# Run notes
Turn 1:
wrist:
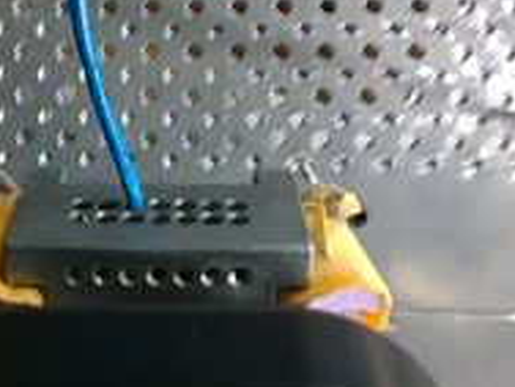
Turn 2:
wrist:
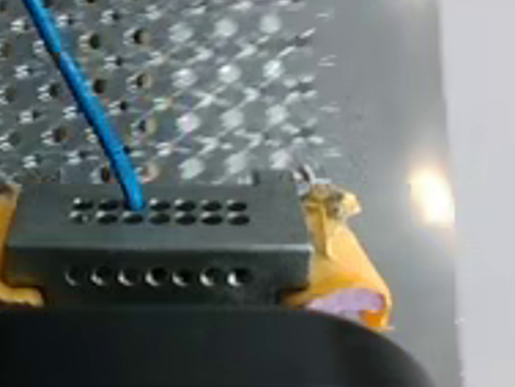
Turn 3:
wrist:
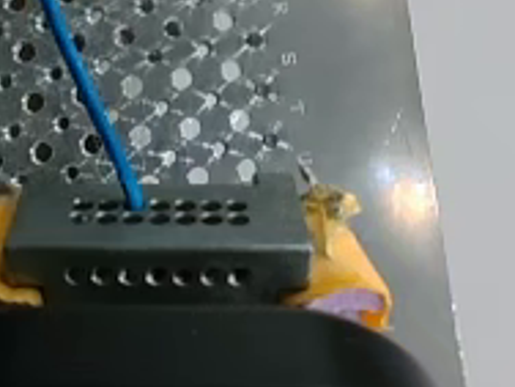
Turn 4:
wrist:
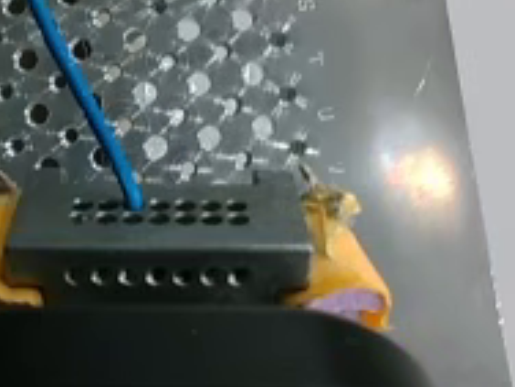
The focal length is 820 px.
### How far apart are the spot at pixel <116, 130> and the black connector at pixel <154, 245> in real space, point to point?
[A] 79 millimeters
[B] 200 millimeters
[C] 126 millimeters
B

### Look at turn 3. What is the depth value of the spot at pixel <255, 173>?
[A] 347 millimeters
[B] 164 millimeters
A

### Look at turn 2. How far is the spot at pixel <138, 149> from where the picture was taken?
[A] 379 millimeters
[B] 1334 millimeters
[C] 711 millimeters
A

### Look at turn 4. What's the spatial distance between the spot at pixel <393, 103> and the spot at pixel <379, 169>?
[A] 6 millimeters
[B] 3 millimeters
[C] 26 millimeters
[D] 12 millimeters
C

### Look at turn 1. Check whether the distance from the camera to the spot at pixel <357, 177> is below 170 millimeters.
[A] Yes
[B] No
B

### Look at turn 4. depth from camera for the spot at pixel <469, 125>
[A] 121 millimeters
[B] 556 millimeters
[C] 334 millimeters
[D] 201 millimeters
C

